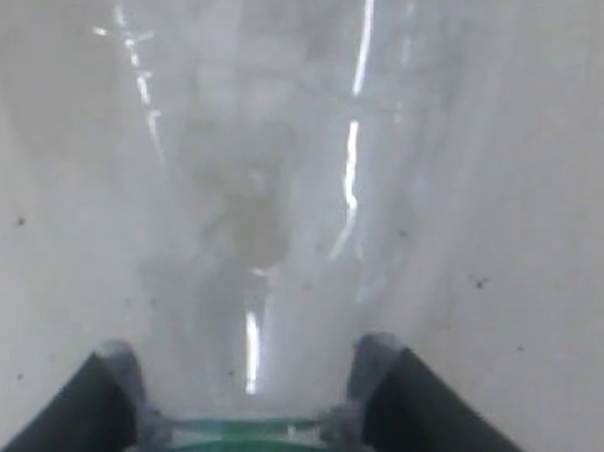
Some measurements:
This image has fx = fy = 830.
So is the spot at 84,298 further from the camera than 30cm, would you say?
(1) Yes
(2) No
2
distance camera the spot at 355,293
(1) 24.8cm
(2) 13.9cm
2
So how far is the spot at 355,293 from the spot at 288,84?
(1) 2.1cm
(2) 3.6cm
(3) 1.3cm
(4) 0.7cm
2
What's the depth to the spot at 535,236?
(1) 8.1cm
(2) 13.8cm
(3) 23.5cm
2
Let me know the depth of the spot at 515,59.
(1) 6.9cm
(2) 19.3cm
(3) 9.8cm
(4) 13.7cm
4
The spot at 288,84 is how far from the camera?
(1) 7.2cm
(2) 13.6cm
2
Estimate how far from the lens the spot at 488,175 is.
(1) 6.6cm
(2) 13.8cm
2
